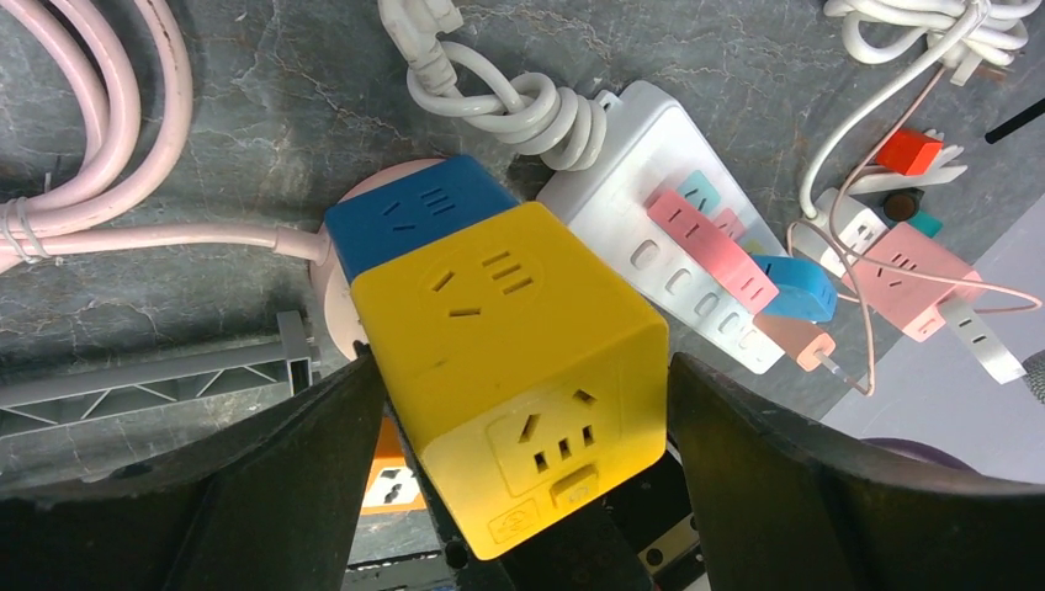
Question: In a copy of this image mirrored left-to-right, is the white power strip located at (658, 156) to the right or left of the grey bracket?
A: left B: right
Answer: A

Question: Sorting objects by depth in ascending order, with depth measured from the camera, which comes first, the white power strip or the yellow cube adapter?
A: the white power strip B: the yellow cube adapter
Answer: B

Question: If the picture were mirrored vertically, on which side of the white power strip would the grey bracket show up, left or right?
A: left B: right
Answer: A

